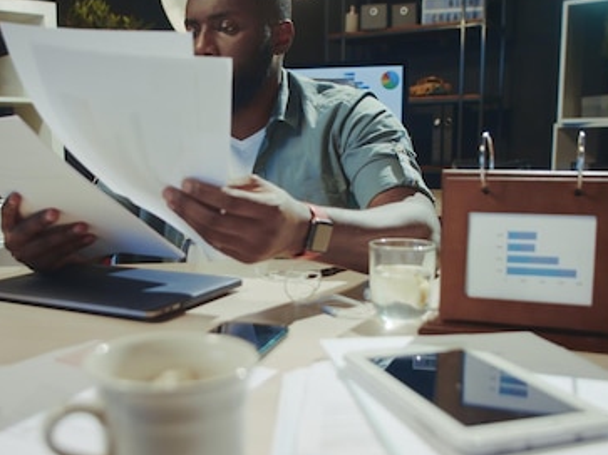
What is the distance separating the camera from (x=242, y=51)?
159 cm

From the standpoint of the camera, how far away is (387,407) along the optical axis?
21.3 inches

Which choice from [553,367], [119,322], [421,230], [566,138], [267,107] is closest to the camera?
[553,367]

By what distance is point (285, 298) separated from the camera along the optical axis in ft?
3.28

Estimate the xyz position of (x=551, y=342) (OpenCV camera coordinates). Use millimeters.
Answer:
(295, 138, 765)

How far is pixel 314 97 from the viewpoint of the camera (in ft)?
5.57

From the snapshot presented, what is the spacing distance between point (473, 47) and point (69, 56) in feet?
11.5

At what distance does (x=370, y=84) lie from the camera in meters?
2.81

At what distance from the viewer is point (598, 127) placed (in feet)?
10.7

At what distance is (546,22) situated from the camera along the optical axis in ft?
12.2

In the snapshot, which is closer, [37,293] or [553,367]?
[553,367]

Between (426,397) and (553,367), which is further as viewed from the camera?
(553,367)

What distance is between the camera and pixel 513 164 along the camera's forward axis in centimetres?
341

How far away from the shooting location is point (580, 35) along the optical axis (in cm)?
310

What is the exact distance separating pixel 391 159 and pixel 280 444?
3.47 feet

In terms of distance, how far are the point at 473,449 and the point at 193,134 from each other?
0.47 m

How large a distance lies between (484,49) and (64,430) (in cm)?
348

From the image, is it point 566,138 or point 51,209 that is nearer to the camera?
point 51,209

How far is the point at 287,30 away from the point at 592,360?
122 cm

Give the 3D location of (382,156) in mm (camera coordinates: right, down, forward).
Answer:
(182, -166, 1487)

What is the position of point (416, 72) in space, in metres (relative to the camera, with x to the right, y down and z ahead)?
(0.71, -0.98, 4.08)

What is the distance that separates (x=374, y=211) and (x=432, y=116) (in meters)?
2.85

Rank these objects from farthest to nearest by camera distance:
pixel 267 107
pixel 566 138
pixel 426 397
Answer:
1. pixel 566 138
2. pixel 267 107
3. pixel 426 397
